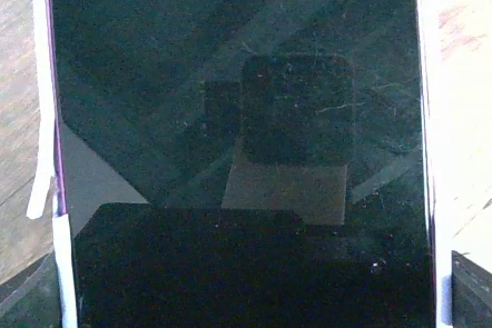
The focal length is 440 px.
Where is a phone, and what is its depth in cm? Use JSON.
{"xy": [238, 22], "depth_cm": 8.6}
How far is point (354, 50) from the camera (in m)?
0.084
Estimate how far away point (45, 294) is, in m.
0.083
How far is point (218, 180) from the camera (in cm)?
8.7
